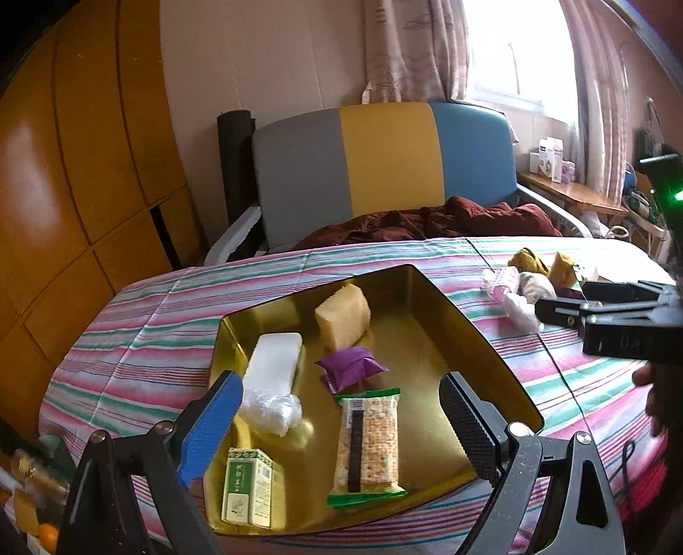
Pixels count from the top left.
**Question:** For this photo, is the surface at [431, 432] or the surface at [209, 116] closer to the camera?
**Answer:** the surface at [431, 432]

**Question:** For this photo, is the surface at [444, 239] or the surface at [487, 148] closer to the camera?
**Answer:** the surface at [444, 239]

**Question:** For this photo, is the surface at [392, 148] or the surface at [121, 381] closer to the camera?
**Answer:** the surface at [121, 381]

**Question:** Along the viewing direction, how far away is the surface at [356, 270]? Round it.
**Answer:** 45 cm

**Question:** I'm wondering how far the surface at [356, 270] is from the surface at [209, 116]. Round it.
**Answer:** 106 cm

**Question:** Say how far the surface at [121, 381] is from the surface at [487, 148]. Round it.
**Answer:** 126 cm

